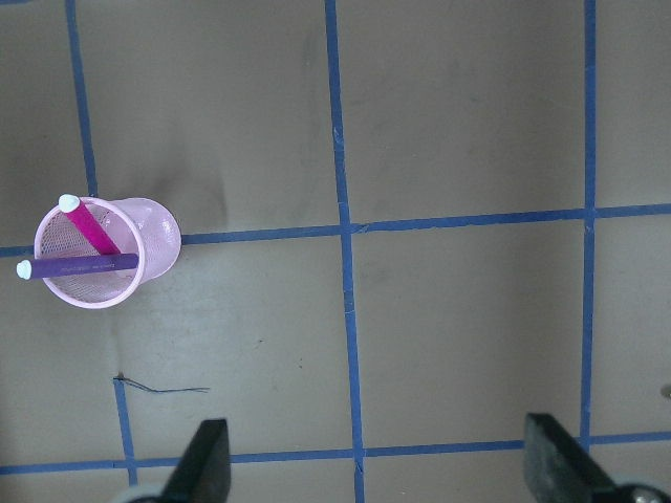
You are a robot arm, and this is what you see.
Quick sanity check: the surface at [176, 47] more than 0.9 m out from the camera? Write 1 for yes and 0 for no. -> 0
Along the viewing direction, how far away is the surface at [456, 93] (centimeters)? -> 45.8
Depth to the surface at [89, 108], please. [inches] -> 18.4
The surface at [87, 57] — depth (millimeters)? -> 460
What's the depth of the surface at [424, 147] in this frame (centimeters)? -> 46.6
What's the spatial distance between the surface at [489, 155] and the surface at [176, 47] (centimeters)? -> 31.2
